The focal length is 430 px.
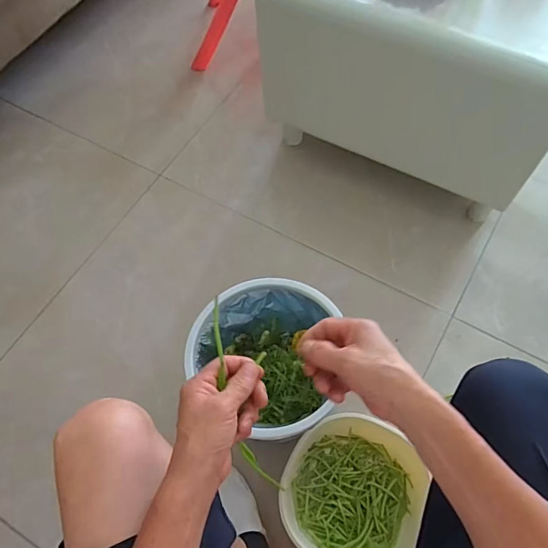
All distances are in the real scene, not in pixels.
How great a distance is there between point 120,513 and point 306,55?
866 millimetres

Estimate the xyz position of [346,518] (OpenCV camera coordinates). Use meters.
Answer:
(0.129, 0.433, 0.720)

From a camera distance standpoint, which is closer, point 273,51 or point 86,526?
point 86,526

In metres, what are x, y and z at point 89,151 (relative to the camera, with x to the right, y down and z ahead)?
(-0.472, -0.307, 1.178)

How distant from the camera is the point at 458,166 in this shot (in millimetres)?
924

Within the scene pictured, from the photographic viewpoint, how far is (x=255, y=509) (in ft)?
2.42

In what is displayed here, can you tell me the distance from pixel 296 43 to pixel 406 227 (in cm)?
44.4

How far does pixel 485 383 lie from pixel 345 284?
504 mm

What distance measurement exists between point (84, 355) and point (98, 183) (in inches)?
18.71

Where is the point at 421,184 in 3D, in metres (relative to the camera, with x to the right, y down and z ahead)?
(0.348, -0.205, 1.034)

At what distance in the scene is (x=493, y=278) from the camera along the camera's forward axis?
94.7 centimetres

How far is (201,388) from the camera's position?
40.5cm

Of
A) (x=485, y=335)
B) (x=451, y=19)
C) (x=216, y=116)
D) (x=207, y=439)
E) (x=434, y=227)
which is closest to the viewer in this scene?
(x=207, y=439)

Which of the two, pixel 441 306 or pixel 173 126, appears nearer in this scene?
pixel 441 306

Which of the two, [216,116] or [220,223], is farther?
[216,116]

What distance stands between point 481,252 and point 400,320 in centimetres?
25.1

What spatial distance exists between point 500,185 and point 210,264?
0.63 meters

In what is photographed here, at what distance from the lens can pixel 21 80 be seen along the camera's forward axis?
1.18 m

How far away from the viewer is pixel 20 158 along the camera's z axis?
1151 millimetres

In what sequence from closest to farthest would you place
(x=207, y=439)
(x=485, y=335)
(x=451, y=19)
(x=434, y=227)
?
(x=207, y=439)
(x=451, y=19)
(x=485, y=335)
(x=434, y=227)

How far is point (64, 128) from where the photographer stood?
1.19 meters

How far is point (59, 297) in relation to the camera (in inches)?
39.66

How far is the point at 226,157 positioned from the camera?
1139 mm
